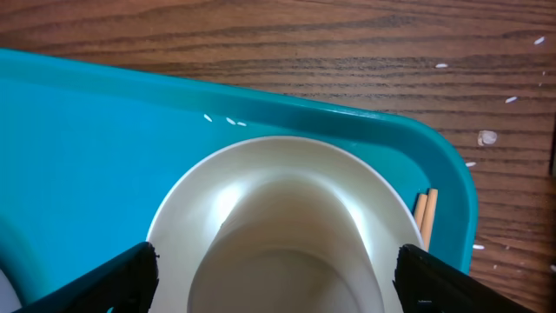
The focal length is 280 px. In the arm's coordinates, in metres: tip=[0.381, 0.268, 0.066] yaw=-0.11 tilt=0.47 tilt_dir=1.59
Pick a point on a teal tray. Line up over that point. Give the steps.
Teal tray: at (107, 131)
Spot straight below the gripper: (283, 219)
Error right in the picture ≈ -0.110 m
Error up in the picture ≈ 0.051 m
Picture right, in the arm's axes = (cos(yaw), sin(yaw)) = (cos(-0.11), sin(-0.11)) = (0.994, -0.110)
Picture up, in the arm's axes = (-sin(yaw), cos(yaw)) = (0.110, 0.994)
Move = error right × picture right + error up × picture up = -0.110 × (0.994, -0.110) + 0.051 × (0.110, 0.994) = (-0.104, 0.063) m
New position = tip + move = (0.381, 0.268) + (-0.104, 0.063) = (0.277, 0.331) m
Length of the move = √((-0.104)² + 0.063²) = 0.122 m
Already lined up (within 0.02 m)? 0.122 ≥ 0.02, so no
